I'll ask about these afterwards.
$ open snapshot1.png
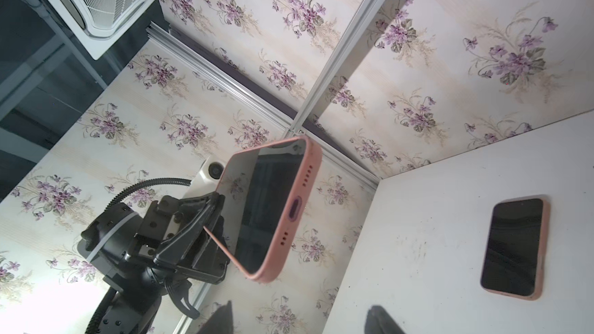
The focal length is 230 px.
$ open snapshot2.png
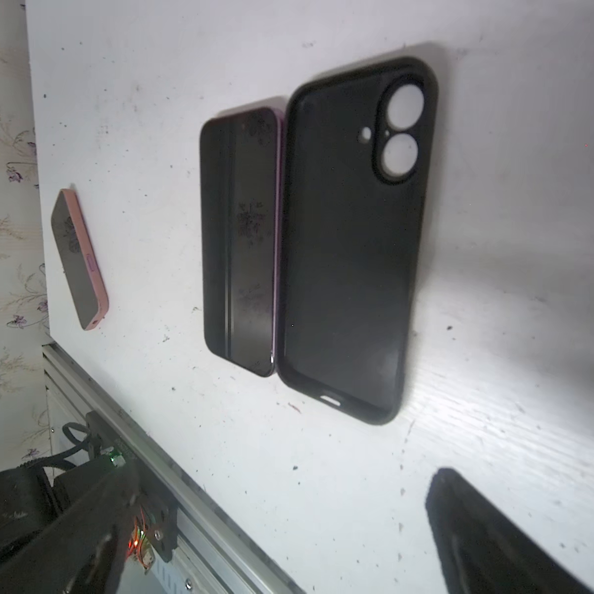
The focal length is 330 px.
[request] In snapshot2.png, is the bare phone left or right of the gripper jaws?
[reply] left
